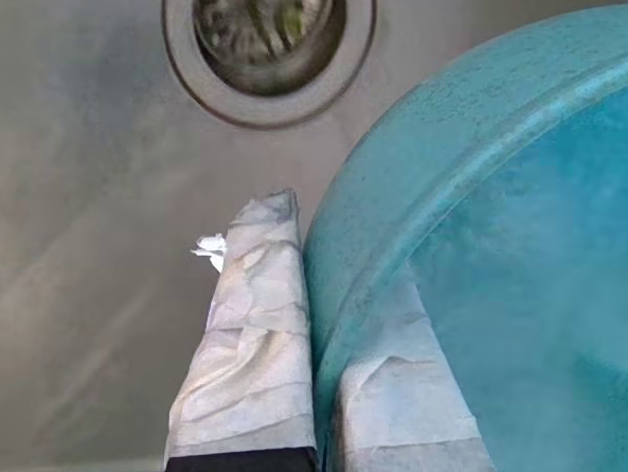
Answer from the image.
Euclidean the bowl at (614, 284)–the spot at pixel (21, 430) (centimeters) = 32.3
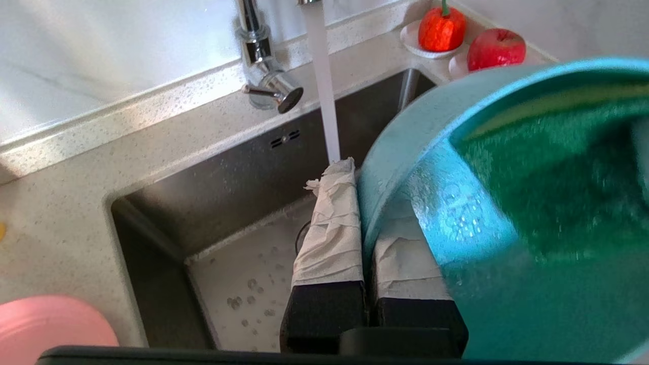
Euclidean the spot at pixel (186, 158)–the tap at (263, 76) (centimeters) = 15.3
